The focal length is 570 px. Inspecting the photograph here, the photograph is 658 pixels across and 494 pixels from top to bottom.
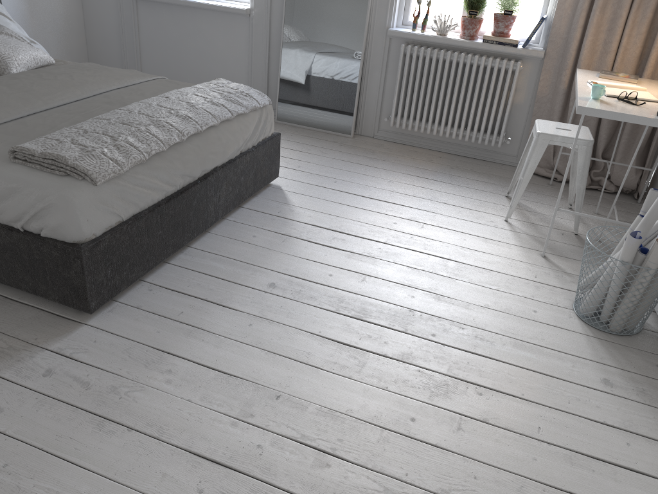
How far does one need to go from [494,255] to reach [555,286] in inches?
13.9

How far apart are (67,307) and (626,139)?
3.40m

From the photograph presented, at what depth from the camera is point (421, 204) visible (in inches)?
135

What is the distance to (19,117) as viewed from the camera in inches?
99.5

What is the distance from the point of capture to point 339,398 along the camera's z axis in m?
1.93

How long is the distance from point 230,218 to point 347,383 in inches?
53.4

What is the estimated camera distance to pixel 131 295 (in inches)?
92.4

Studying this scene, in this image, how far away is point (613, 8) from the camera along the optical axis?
11.5 ft

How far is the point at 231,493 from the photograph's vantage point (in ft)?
5.14

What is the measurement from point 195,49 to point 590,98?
10.6 feet

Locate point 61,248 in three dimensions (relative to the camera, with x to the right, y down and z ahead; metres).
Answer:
(-0.96, 0.01, 2.05)

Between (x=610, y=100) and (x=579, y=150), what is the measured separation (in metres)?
0.34

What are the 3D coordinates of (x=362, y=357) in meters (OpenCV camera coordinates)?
(0.13, 0.42, 2.13)

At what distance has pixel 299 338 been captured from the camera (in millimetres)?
2193

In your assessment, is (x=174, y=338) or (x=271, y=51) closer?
(x=174, y=338)

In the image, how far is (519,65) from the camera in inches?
150

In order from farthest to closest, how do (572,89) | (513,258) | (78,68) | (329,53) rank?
(329,53) > (572,89) > (78,68) > (513,258)

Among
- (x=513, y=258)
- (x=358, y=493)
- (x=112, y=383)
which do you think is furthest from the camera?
(x=513, y=258)

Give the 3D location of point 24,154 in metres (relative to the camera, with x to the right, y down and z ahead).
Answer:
(-1.11, -0.33, 2.08)

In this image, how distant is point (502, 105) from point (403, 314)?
220cm

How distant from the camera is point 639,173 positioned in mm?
3713

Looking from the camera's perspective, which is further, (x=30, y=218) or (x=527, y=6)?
(x=527, y=6)

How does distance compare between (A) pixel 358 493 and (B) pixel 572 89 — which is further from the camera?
(B) pixel 572 89
